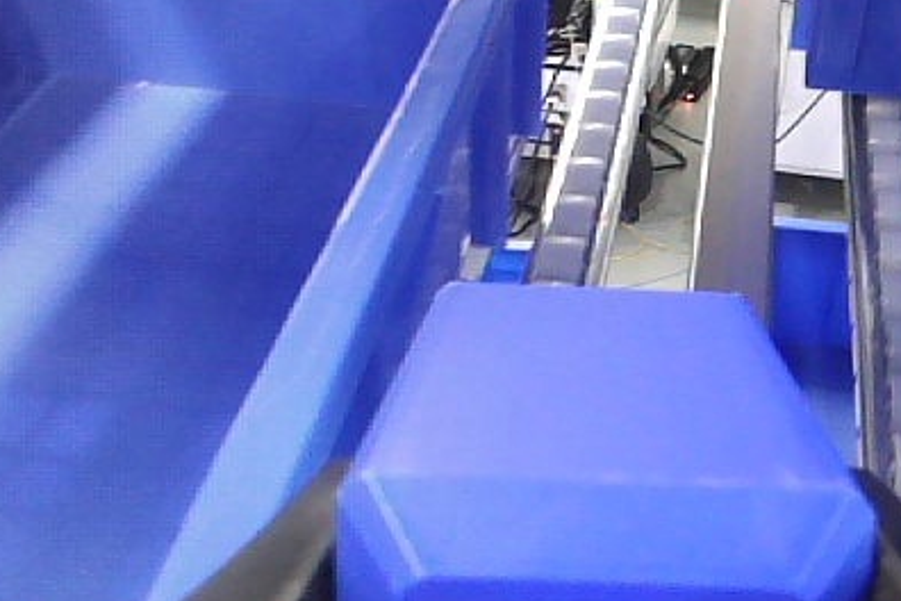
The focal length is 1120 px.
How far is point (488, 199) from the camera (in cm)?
52.2
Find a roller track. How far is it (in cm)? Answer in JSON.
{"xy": [615, 99], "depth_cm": 69.4}
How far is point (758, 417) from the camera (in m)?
0.11
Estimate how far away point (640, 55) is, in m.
0.75
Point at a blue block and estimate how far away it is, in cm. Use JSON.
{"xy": [592, 417], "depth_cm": 10.9}
